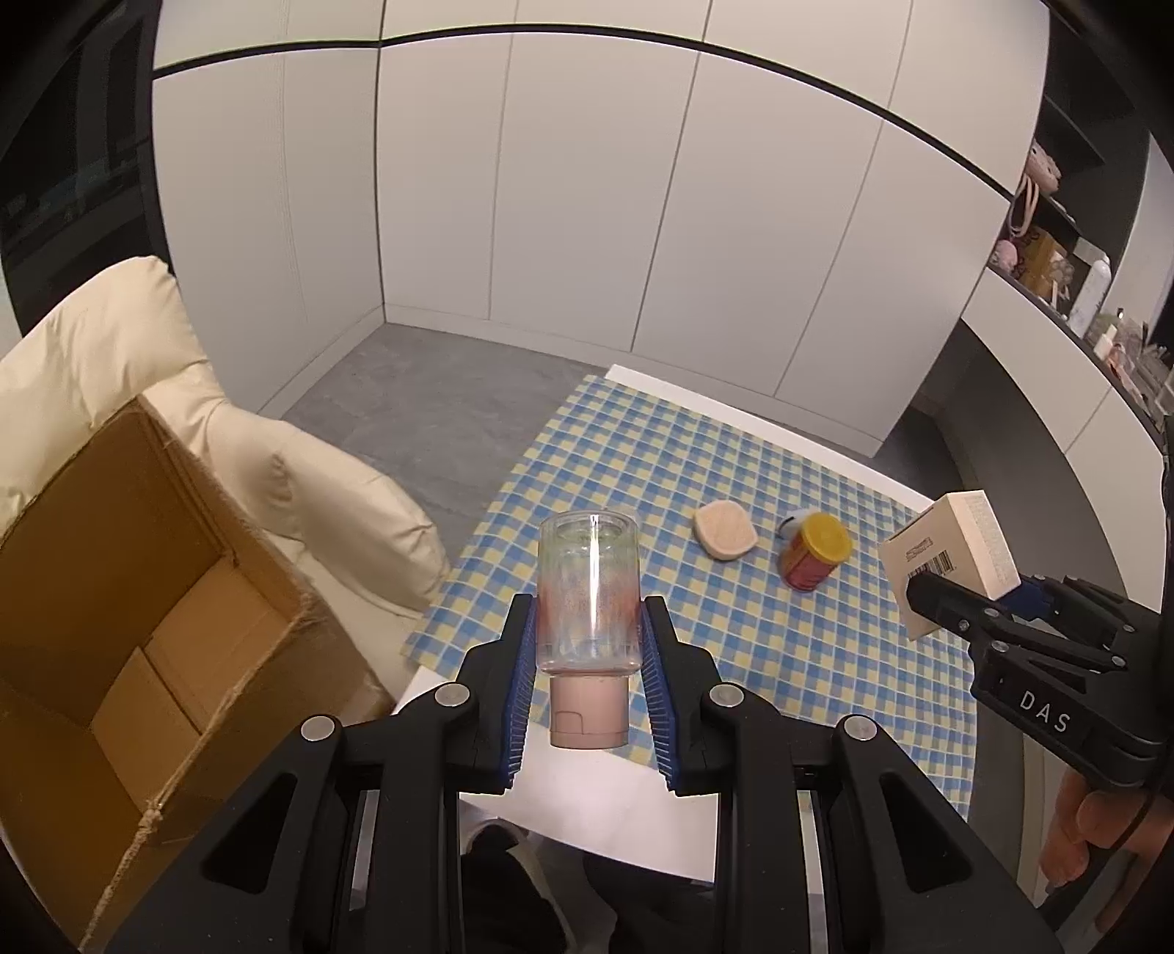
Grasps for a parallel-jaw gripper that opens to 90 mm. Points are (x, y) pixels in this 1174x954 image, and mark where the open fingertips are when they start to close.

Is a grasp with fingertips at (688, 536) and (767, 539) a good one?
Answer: No

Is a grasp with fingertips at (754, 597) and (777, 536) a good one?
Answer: No

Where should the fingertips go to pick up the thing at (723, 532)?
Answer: [[698, 505], [748, 565]]

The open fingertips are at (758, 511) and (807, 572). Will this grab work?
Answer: No

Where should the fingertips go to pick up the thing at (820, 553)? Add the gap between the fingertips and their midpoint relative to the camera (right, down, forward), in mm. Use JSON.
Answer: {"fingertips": [[786, 527], [840, 580]], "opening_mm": 78, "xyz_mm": [223, 56, 396]}

